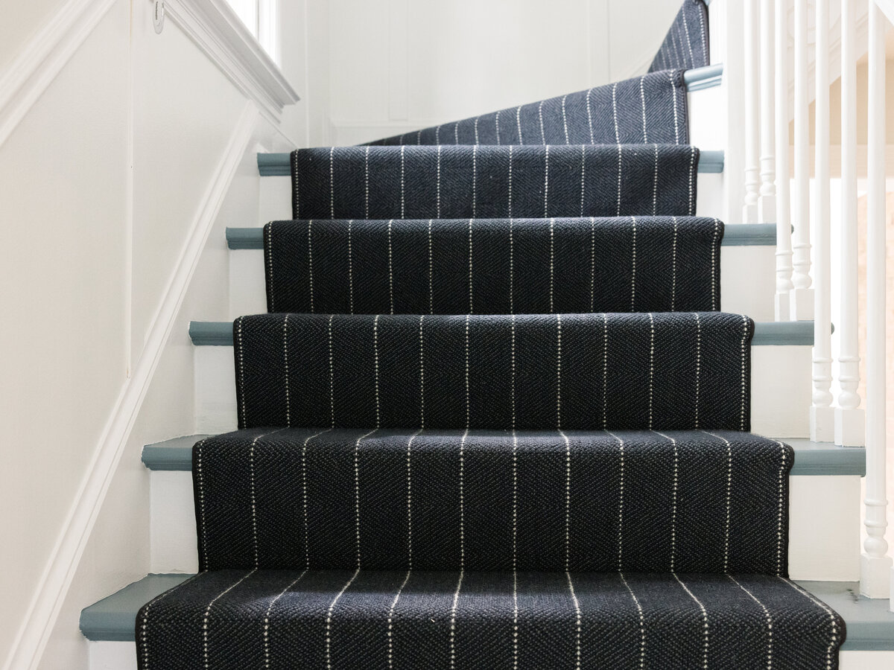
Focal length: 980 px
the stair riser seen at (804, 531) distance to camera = 1140 millimetres
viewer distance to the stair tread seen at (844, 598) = 1080 millimetres
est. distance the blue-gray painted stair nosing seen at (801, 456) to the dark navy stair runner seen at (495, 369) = 387 millimetres
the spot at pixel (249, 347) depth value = 1296 millimetres
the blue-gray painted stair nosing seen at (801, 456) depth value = 1132 millimetres
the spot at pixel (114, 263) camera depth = 1124 millimetres
